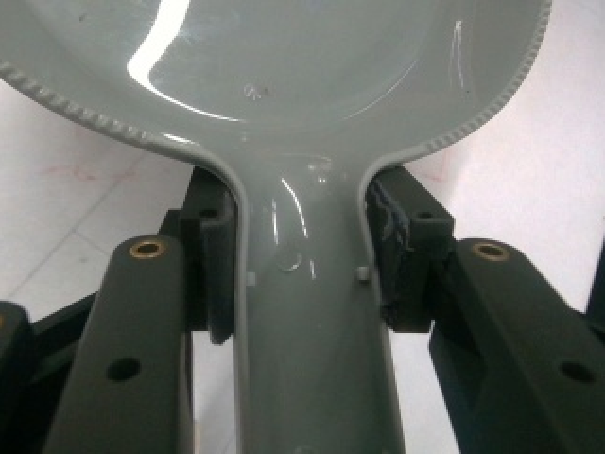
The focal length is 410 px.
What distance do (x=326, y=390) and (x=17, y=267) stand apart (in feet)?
0.42

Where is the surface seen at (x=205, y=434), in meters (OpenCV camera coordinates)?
(-0.033, 0.071, 0.137)

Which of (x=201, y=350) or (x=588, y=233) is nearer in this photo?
(x=201, y=350)

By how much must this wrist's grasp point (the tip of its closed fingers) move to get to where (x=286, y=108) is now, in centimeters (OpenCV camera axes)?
(0.0, -2.9, 0.7)

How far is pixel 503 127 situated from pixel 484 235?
6.7cm

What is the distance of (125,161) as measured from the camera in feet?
0.55

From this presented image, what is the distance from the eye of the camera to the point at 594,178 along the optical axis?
0.744 feet

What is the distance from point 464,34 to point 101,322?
12.9 centimetres

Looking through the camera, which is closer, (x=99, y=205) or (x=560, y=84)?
(x=99, y=205)

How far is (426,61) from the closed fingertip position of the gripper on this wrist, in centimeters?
6.6

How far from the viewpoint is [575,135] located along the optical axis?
236 mm

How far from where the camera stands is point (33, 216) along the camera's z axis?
0.494 feet

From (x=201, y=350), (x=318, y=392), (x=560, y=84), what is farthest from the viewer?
(x=560, y=84)

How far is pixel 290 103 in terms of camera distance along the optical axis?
11.6 cm

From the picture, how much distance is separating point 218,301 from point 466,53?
0.10 meters

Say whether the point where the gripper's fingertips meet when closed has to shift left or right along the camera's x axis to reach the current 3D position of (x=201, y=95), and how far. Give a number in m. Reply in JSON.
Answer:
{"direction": "left", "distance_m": 0.023}

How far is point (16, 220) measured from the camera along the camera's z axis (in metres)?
0.15

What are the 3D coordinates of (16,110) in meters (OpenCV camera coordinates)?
(-0.122, -0.050, 0.164)

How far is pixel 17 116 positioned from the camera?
164mm

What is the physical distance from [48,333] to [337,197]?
0.202ft

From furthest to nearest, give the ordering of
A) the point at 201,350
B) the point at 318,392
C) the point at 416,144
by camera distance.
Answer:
the point at 201,350 > the point at 416,144 > the point at 318,392

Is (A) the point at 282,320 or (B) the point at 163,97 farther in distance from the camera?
(B) the point at 163,97

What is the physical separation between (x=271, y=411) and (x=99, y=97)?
0.07 metres

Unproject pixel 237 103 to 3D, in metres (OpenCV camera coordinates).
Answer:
(-0.018, -0.034, 0.111)

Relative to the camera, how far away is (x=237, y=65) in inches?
4.49

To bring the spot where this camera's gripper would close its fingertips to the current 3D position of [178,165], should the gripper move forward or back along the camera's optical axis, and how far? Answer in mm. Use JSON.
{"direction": "forward", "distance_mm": 66}

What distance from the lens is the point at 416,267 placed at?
78mm
